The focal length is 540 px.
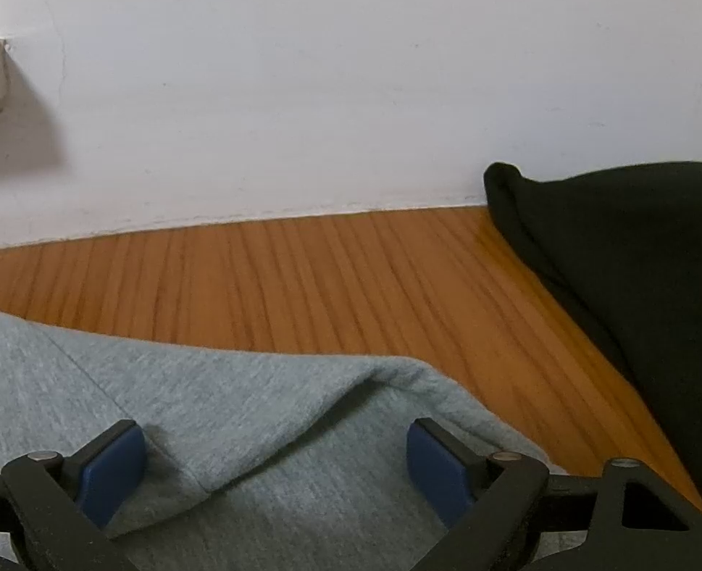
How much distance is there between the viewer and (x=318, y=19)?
0.800 ft

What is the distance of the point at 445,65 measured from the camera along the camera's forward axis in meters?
0.269

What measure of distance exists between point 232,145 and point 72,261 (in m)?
0.101

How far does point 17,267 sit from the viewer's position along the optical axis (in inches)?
9.20

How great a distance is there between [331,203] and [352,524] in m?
0.203

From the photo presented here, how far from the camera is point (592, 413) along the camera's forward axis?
0.175 metres

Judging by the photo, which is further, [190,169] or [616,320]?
[190,169]

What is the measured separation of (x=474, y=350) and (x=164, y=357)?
114mm

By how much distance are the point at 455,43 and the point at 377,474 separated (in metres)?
0.226

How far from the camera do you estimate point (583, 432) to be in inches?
6.59

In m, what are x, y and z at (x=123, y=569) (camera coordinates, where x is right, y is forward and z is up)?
(-0.028, 0.056, -0.036)

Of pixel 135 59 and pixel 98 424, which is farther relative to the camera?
pixel 135 59

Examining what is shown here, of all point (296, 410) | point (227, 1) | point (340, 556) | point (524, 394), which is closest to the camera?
point (340, 556)

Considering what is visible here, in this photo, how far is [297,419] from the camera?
5.34 inches

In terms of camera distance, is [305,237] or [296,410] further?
[305,237]

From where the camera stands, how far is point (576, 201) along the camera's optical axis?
0.872 feet

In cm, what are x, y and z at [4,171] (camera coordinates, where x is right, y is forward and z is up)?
(-18.3, 24.0, 6.4)

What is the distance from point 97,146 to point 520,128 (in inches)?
9.22

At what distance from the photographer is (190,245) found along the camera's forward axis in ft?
0.837

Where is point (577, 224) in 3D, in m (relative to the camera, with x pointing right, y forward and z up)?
(0.114, 0.253, 0.030)

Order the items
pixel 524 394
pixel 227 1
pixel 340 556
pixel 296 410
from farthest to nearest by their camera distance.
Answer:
1. pixel 227 1
2. pixel 524 394
3. pixel 296 410
4. pixel 340 556

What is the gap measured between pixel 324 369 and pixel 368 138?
6.58 inches

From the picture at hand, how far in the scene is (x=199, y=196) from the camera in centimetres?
27.6
